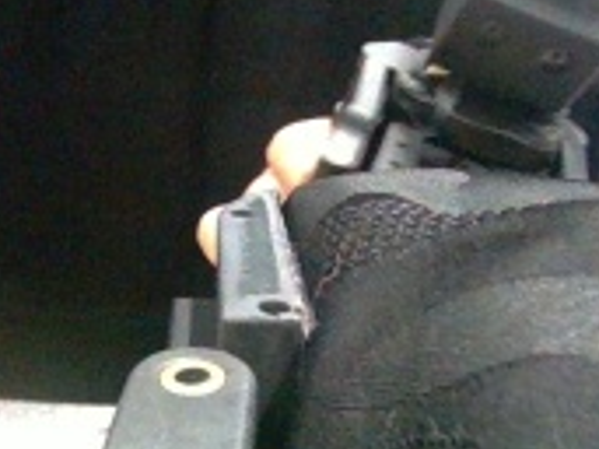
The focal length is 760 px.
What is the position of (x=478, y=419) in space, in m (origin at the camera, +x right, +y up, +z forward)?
(0.015, -0.017, 0.067)

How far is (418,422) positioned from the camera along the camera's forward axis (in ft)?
0.23

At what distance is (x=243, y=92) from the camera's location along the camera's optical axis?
98.5cm

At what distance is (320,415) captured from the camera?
7.7 centimetres

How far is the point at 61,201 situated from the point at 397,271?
98.9cm

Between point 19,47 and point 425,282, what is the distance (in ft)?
3.17

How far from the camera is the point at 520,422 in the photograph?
64 millimetres

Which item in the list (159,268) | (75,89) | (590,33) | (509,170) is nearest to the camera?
(590,33)

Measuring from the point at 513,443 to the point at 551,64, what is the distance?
0.17m

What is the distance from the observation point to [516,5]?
0.678 feet

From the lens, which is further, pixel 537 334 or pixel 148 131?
pixel 148 131

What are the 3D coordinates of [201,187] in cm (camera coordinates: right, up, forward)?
(-13.5, 5.0, 102.5)

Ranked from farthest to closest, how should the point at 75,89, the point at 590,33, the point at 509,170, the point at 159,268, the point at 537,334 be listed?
the point at 159,268
the point at 75,89
the point at 509,170
the point at 590,33
the point at 537,334

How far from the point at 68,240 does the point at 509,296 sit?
40.00 inches

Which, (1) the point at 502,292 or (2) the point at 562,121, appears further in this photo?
(2) the point at 562,121

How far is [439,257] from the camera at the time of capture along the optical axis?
84mm

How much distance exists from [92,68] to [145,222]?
0.22m

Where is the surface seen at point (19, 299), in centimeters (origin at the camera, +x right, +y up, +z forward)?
(-40.4, -10.8, 105.7)

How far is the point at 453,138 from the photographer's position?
0.750ft

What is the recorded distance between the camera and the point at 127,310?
107.3 cm

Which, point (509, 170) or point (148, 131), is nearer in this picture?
point (509, 170)

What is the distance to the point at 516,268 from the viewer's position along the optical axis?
79 millimetres
